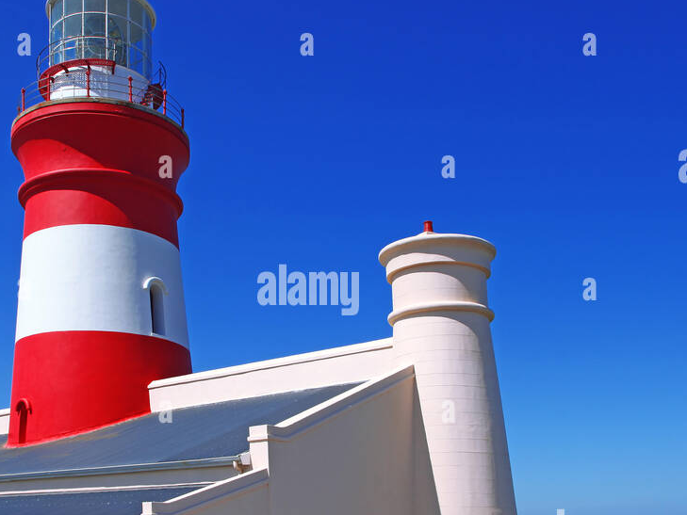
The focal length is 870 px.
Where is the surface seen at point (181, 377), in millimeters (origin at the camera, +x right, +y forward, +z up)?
(-4105, 21778, -3028)

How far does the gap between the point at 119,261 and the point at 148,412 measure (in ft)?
13.1

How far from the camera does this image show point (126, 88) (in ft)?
78.7

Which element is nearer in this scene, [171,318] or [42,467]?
[42,467]

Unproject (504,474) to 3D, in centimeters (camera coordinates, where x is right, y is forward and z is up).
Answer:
(307, 1644, -414)

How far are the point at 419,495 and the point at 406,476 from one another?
45 centimetres

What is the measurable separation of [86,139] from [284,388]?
8.80 m

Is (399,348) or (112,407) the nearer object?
(399,348)

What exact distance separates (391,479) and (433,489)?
33.0 inches

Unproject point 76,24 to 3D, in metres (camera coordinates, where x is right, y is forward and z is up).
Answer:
(-7.38, 24.50, 6.43)

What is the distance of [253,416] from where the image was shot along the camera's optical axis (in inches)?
684

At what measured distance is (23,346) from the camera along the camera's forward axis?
76.1ft

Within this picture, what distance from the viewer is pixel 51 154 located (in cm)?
2313

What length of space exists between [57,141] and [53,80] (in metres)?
2.09

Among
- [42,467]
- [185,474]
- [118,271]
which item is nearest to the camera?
[185,474]

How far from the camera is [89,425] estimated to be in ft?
71.9

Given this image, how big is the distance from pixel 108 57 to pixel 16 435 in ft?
34.9

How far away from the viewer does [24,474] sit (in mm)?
18327

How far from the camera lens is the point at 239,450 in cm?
1473

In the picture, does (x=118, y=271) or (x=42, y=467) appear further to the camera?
(x=118, y=271)

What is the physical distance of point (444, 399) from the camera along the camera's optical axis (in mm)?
16448

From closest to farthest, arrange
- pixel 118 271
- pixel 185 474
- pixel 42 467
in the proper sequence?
pixel 185 474, pixel 42 467, pixel 118 271

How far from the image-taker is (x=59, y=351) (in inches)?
876
